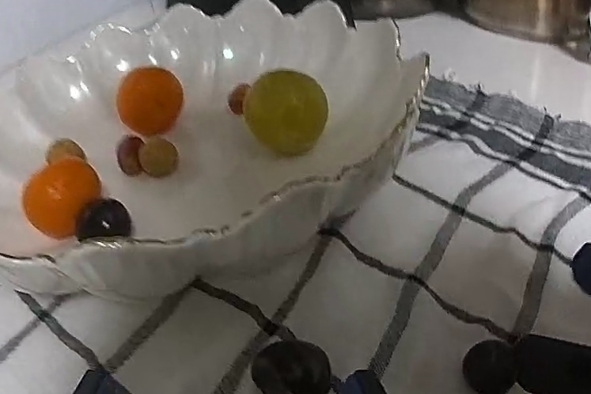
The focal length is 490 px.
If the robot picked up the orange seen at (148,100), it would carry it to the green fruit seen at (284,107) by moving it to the right in the frame.
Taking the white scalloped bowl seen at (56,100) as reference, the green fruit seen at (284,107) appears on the right side in the photo.
